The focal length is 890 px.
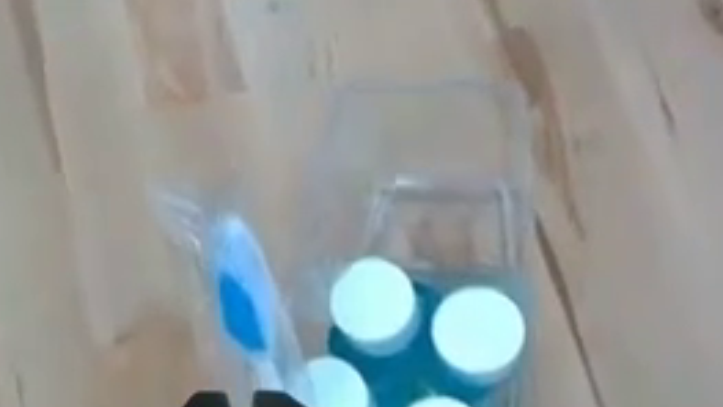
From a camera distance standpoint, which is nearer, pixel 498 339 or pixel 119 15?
pixel 498 339

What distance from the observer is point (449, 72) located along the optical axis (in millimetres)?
369

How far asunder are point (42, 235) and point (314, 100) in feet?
0.420

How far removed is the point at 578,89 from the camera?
0.359 metres

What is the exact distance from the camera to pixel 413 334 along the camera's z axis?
0.248m

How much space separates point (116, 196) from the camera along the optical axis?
37.0 cm

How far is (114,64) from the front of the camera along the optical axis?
0.392 meters

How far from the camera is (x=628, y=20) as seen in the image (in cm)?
36.6

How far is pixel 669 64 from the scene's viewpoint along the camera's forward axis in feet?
1.175

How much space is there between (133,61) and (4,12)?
77 millimetres

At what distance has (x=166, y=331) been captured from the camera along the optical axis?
346 mm

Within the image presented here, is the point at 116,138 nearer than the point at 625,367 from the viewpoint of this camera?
No

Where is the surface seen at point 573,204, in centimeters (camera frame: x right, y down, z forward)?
(7.3, 0.1, 34.4)

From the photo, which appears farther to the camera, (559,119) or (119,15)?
(119,15)

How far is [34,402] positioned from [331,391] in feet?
0.548

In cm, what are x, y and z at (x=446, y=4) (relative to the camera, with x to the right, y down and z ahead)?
(3.1, -7.9, 37.9)

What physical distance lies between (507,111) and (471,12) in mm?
45
